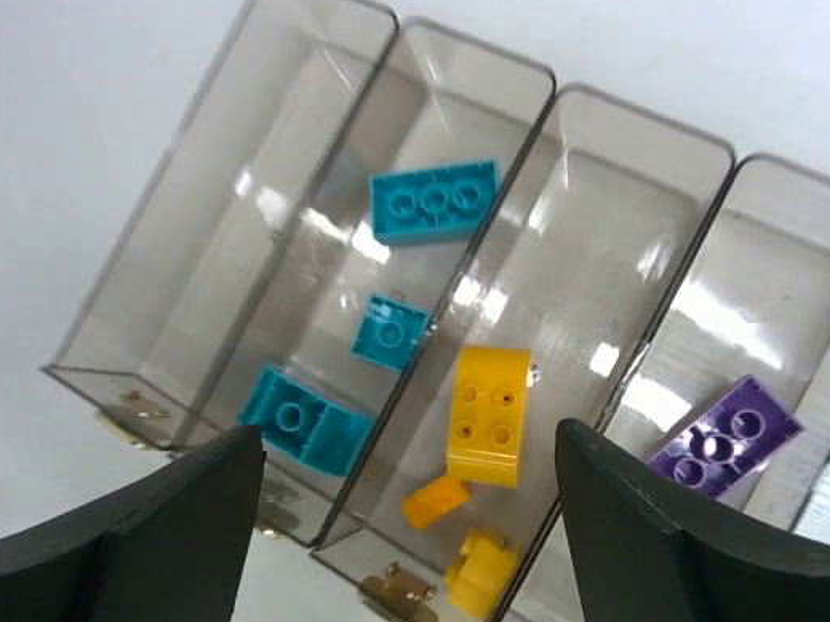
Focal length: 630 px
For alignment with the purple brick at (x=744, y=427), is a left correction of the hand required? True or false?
False
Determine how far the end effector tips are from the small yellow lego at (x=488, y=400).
12.9cm
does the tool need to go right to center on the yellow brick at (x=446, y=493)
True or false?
True
